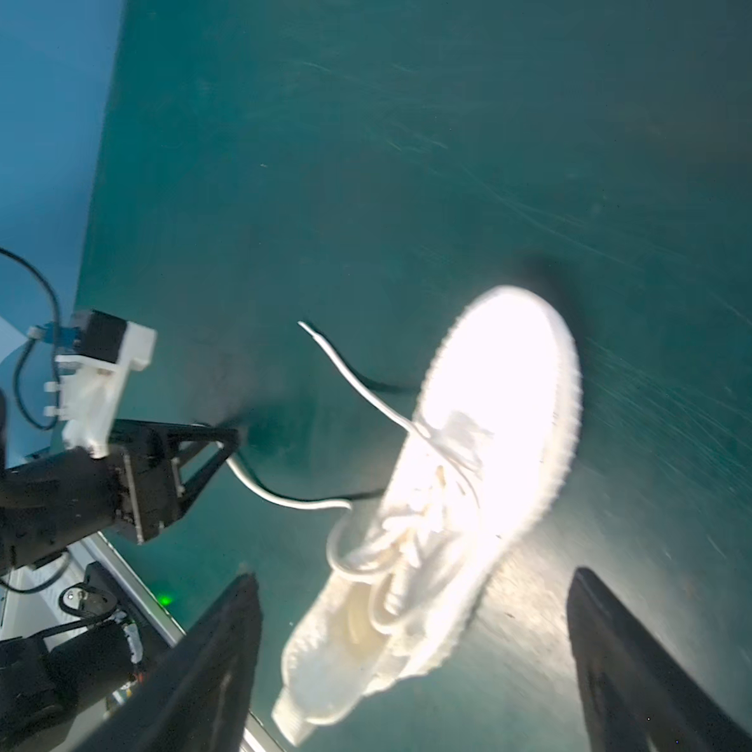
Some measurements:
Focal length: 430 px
my fingertips and the shoe: how far apart? A rough figure will do.
Answer: roughly 14 centimeters
